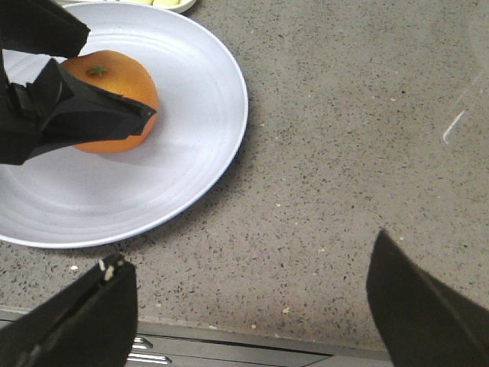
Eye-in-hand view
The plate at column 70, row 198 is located 0.192 metres from the end effector's fingertips.
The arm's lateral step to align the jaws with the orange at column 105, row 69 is 0.092 metres left.
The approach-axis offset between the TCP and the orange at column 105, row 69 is 0.154 metres.
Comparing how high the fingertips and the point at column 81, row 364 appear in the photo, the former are higher.
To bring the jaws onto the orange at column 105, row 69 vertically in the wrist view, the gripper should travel 0.049 metres up.
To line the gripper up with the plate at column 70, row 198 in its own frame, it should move 0.123 metres left and 0.037 metres down.
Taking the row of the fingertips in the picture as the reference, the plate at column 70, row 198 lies above it.
